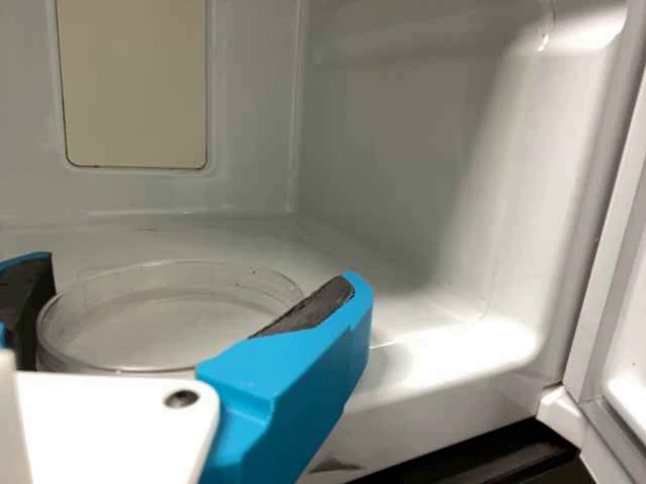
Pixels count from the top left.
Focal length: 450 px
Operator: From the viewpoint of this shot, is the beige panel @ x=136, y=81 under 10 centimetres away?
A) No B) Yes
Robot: A) No
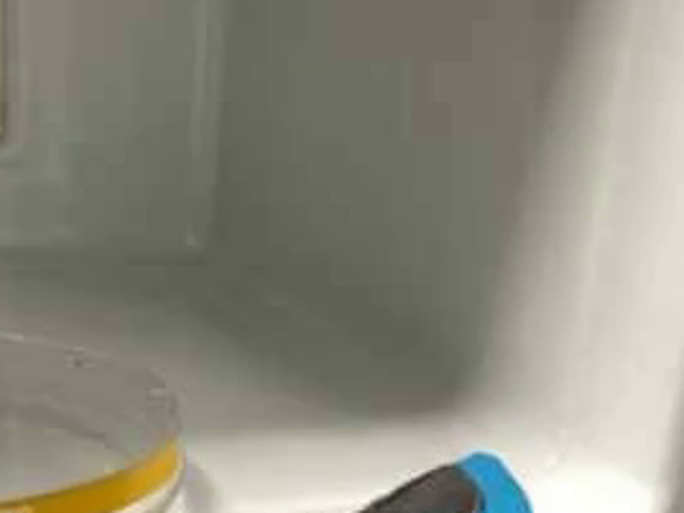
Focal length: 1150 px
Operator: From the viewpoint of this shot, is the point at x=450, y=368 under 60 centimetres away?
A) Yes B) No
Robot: A) Yes
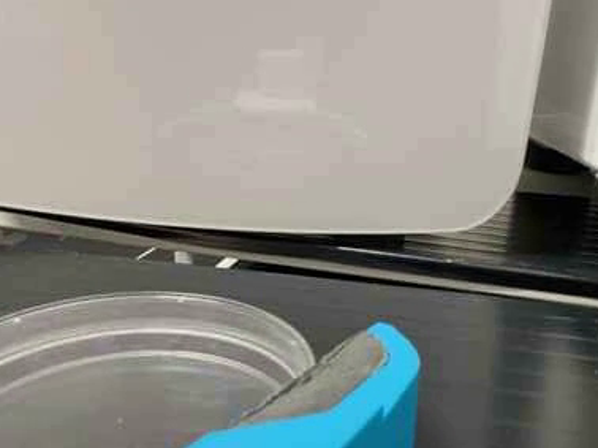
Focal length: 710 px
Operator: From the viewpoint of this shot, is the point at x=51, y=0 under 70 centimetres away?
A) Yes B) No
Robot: A) Yes
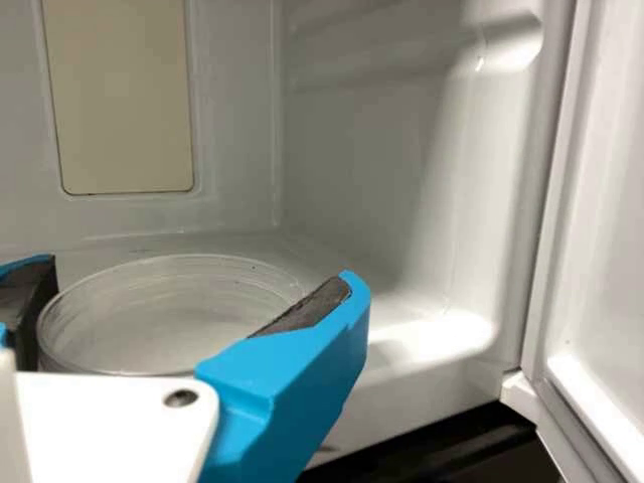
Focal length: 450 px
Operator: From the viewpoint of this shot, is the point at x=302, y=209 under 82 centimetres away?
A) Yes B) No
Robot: A) Yes
